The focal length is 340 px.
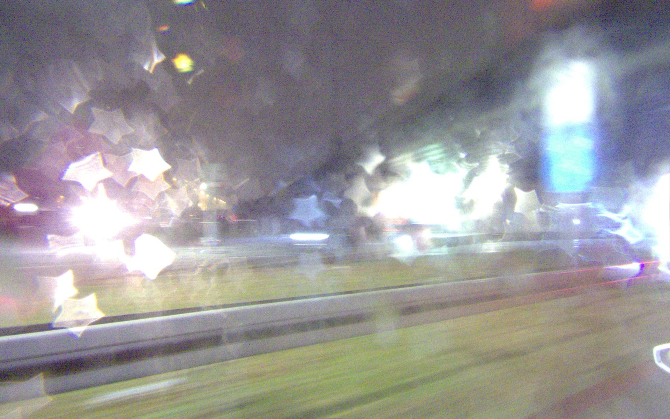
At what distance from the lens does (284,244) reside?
50.9 feet

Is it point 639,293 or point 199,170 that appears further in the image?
point 199,170

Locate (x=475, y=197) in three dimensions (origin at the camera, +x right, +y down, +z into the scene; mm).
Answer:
(12816, -1284, 31834)

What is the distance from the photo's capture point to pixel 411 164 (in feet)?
86.2

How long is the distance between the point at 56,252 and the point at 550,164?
1283 centimetres

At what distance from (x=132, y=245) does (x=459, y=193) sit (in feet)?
85.4

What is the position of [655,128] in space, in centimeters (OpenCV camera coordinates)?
(1346, -341, 1455)

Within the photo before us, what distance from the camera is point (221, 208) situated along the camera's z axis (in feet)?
163

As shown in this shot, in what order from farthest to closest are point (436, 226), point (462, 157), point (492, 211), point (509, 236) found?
point (492, 211) → point (436, 226) → point (462, 157) → point (509, 236)

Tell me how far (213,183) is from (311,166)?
22.9 meters

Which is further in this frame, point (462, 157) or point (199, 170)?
point (462, 157)

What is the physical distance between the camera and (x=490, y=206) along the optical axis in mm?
32642

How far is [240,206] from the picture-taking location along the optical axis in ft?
176

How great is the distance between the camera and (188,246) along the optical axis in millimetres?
12620

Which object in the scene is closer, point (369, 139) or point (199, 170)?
point (199, 170)

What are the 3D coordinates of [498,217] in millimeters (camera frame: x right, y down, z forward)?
(15447, 529, 33061)

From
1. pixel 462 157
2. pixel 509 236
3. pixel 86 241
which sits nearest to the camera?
pixel 509 236

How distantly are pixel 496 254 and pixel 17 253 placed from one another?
14156 mm

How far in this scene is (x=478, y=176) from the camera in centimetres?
3212

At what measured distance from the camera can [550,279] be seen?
3.54 meters

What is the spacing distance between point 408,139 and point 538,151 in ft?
51.2

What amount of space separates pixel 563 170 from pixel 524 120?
93cm

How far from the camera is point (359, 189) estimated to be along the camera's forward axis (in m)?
27.1
